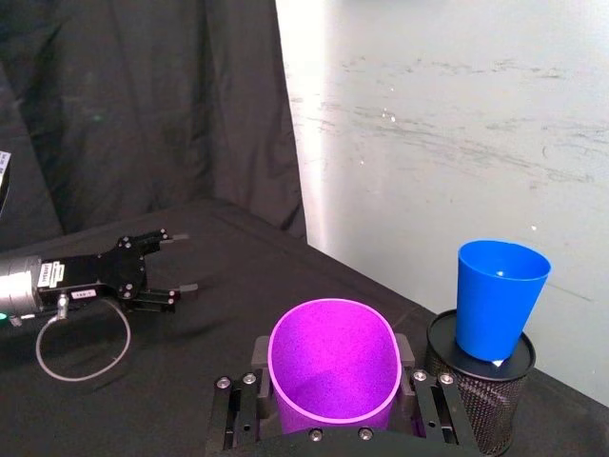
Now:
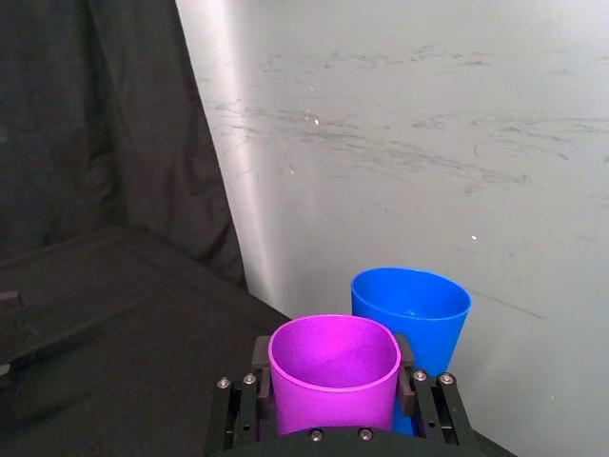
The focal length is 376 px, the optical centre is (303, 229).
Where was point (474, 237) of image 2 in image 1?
[533, 227]
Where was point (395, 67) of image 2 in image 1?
[475, 75]
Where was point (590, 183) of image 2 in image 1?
out of view
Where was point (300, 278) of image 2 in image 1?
[357, 259]
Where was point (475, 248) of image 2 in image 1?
[533, 237]
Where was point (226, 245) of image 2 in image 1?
[296, 222]
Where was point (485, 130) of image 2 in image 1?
[555, 135]
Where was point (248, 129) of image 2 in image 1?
[323, 122]
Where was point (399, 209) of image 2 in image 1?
[464, 200]
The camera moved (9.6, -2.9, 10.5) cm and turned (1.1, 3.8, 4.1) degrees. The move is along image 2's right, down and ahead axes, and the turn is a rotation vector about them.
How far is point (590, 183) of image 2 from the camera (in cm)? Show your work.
Same point in image 1: out of view, so can't triangulate
Depth ≈ 41.8 cm
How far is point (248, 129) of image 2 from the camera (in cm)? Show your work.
Same point in image 1: (323, 122)
Lens distortion: small
Without the rotation = (323, 122) rotated by (-1.1, -3.8, -4.1) degrees = (291, 130)
Disparity in x = 291 - 248 = 43 px
Pixels from centre = 291 - 303 = -12 px
Depth = (focal length * move right - pixels from centre * move ahead) / disparity = (376 * 9.6 - (-12) * 10.5) / 43 = (3609.6 - (-126)) / 43 = 3735.6 / 43 = 86.9 cm
